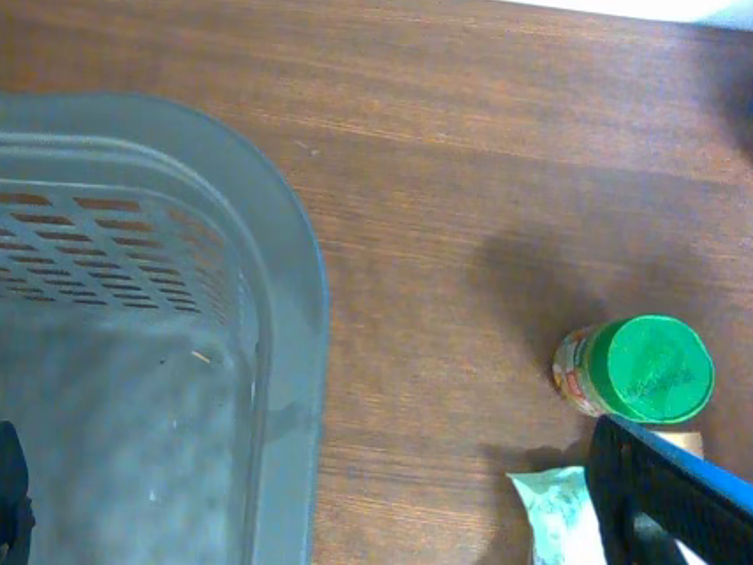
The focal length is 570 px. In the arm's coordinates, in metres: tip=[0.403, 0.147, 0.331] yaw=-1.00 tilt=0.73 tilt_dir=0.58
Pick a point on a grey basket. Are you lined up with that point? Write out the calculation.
Grey basket: at (32, 257)
Where the gripper would land if it went straight down: (307, 434)
Offset right in the image: about -0.148 m
Offset up in the image: about 0.082 m
Image right, in the arm's axes = (cos(yaw), sin(yaw)) = (cos(-1.00), sin(-1.00)) = (0.540, -0.841)
Image up, in the arm's axes = (-sin(yaw), cos(yaw)) = (0.841, 0.540)
Move = offset right * image right + offset up * image up = -0.148 * (0.540, -0.841) + 0.082 * (0.841, 0.540) = (-0.011, 0.169) m
Goal = tip + move = (0.403, 0.147) + (-0.011, 0.169) = (0.392, 0.316) m
Length of the move = sqrt((-0.011)^2 + 0.169^2) = 0.169 m
Lined up (within 0.02 m)? 0.169 >= 0.02, so no
